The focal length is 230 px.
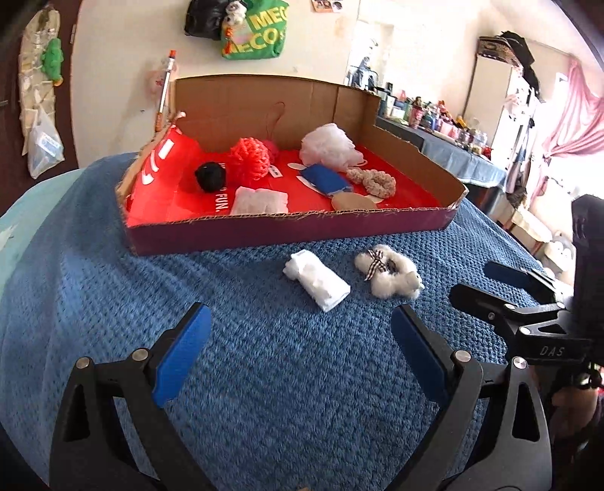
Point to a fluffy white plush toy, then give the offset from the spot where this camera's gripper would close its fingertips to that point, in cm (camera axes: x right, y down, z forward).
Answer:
(391, 276), offset (7.6, -0.6, 5.1)

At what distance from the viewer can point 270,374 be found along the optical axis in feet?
0.388

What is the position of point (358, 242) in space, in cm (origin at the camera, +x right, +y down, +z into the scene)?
(5.8, 0.1, 22.5)

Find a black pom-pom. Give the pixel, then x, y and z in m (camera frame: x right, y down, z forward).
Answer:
[210,176], at (-0.097, -0.070, 0.232)

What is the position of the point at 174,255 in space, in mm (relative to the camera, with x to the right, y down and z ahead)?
(-103, 12, 174)

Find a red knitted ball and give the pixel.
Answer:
(249, 159)

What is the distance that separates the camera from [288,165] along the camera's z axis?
13.72 inches

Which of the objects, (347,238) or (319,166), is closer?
(347,238)

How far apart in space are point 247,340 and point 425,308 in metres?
0.142

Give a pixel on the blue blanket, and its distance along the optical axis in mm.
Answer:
(264,378), 116 mm

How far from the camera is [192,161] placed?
291 millimetres

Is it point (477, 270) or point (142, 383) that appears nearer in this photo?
point (142, 383)

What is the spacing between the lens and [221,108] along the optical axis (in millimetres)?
321

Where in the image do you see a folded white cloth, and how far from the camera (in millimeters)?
(316, 280), 163 millimeters

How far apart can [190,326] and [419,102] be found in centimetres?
181.6

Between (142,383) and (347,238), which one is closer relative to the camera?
(142,383)

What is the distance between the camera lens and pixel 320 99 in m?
0.358

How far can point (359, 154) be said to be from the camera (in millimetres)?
341

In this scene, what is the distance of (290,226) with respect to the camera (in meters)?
0.184

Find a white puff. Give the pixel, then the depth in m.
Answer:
(329,146), 0.321 m

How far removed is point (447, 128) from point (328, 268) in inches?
69.90

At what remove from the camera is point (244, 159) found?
0.242 metres

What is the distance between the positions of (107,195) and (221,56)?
115.4 cm
